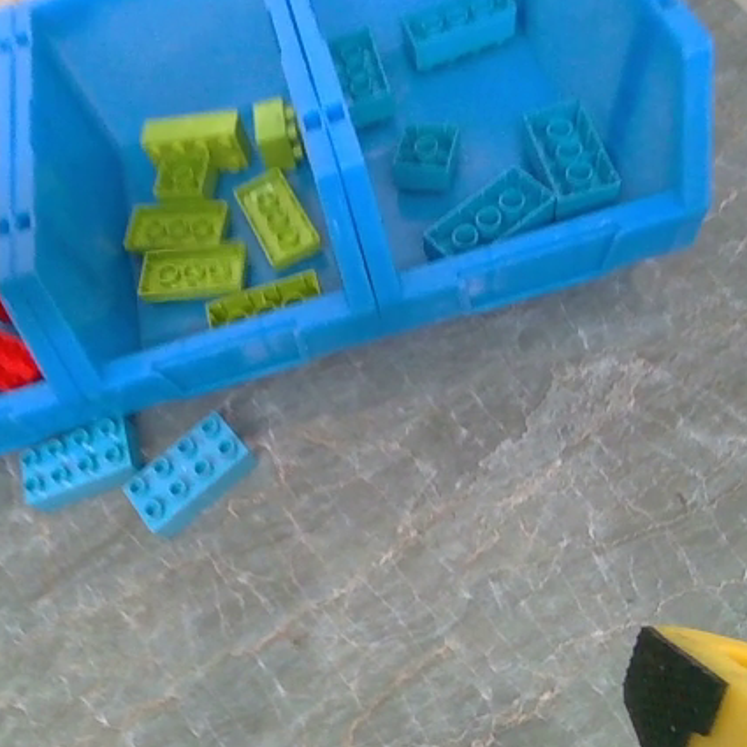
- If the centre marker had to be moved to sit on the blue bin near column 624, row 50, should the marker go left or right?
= right
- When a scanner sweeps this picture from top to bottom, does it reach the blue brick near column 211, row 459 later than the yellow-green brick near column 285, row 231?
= yes
